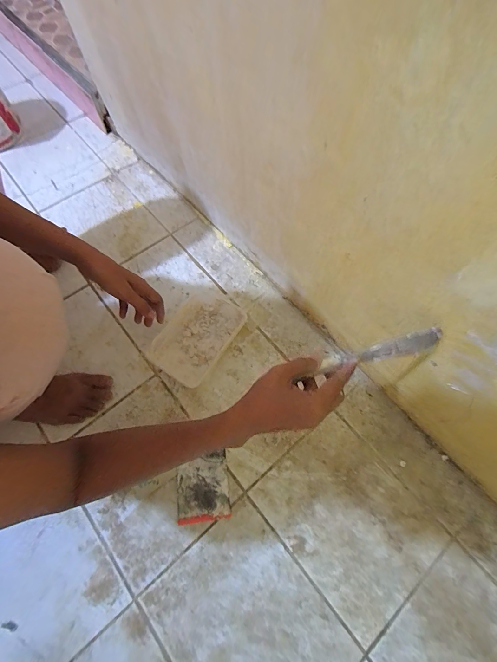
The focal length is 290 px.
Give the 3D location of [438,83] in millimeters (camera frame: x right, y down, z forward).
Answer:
(128, -167, 196)

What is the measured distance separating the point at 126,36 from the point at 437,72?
1.661ft

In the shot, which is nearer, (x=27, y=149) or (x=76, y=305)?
(x=76, y=305)

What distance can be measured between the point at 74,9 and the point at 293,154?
568mm

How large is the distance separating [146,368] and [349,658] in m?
0.510

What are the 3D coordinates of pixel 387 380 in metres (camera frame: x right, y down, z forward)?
(0.234, 0.084, 0.490)

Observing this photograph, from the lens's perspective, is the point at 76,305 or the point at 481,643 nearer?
the point at 481,643

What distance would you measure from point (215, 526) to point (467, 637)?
37.1 cm

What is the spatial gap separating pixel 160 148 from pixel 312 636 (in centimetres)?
87.8

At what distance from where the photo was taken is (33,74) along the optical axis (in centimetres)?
88.2

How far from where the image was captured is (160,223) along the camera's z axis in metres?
0.663

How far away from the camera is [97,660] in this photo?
383mm

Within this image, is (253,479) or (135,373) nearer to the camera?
(253,479)

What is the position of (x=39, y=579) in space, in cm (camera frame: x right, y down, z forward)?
(-29.3, 34.8, 40.9)

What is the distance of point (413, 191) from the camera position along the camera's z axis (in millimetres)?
256

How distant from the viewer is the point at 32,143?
29.86 inches

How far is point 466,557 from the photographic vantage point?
430mm

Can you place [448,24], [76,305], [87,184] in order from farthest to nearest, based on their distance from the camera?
[87,184], [76,305], [448,24]

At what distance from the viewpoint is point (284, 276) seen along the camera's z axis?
0.551m

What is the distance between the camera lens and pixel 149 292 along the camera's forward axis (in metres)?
0.479

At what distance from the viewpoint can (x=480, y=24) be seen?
6.57 inches

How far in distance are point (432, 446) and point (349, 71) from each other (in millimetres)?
524

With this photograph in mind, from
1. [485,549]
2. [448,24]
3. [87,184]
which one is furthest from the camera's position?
[87,184]
